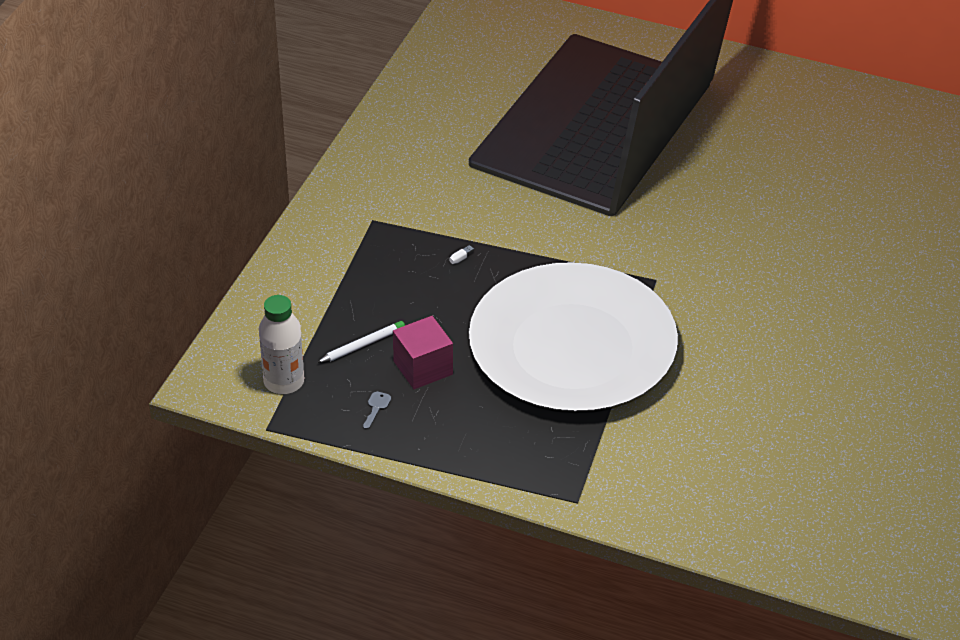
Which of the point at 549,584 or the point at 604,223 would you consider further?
the point at 549,584

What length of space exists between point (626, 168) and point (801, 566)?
0.575m

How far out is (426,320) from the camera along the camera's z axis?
240.7cm

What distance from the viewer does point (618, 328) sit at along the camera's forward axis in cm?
246.6

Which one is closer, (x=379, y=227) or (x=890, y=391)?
(x=890, y=391)

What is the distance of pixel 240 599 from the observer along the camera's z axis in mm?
3375

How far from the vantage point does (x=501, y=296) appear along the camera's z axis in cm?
248.2

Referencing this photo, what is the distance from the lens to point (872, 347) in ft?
8.056

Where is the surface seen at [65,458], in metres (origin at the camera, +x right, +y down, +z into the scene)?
(-0.569, 0.190, 2.906)

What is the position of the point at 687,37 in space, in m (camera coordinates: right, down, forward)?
(0.250, -0.341, 2.554)

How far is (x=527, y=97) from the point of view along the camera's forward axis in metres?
2.760

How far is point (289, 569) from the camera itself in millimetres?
3419

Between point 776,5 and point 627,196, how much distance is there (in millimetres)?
379

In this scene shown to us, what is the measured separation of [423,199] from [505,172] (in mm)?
110

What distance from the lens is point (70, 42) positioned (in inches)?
102.38

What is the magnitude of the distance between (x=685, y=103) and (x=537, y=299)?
0.382 metres

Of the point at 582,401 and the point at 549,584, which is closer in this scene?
the point at 582,401
